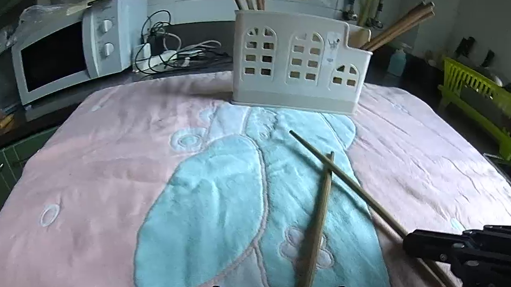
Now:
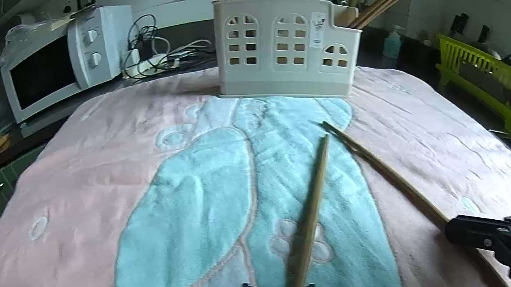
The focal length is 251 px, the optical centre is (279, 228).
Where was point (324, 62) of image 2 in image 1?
[334, 80]
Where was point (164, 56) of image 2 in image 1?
[174, 53]
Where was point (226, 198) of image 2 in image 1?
[241, 203]
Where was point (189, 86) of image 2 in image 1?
[202, 89]
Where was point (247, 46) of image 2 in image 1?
[264, 58]
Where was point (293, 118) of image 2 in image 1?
[302, 133]
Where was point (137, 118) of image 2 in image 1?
[152, 116]
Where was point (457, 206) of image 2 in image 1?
[445, 226]
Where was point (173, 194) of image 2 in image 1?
[191, 195]
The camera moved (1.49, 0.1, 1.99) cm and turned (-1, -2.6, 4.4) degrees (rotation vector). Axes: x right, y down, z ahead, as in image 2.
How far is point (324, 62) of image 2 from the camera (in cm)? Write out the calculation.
Match in image 1: (334, 80)
Lens distortion: too large to triangulate
Estimated depth ~ 27.7 cm
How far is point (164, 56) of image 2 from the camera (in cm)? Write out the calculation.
Match in image 1: (174, 53)
Lens distortion: too large to triangulate
Estimated depth ~ 61.0 cm
